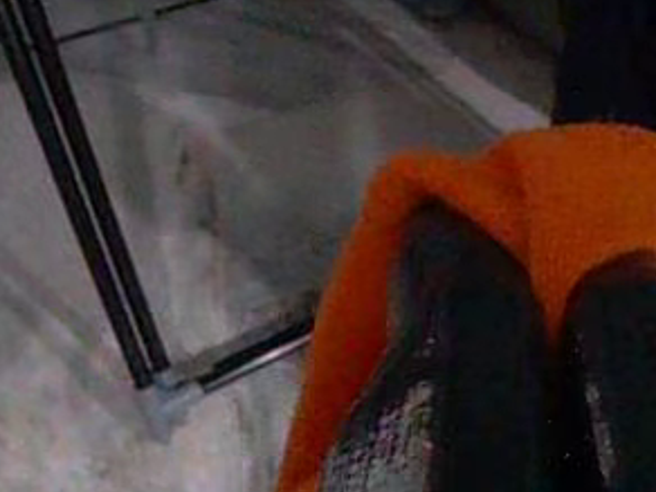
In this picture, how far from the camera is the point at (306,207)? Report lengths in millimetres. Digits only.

1081

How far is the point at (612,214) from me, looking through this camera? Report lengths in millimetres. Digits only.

83

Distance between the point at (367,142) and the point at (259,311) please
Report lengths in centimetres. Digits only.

28.6

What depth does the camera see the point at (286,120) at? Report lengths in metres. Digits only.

1.179

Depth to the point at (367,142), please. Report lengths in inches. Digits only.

45.4

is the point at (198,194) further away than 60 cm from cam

Yes

